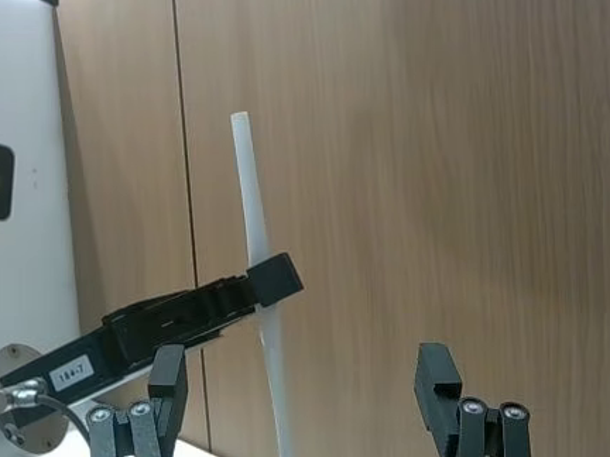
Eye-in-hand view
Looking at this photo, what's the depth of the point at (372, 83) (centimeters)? The camera is 41.9 centimeters from the point at (372, 83).
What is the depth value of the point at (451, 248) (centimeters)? It's 38.4 centimeters away.
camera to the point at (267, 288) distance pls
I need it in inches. The point at (267, 288) sits about 10.3 inches away.
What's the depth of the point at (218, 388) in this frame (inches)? 23.8 inches or so.
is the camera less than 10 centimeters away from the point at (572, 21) No.
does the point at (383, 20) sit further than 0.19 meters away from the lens Yes.
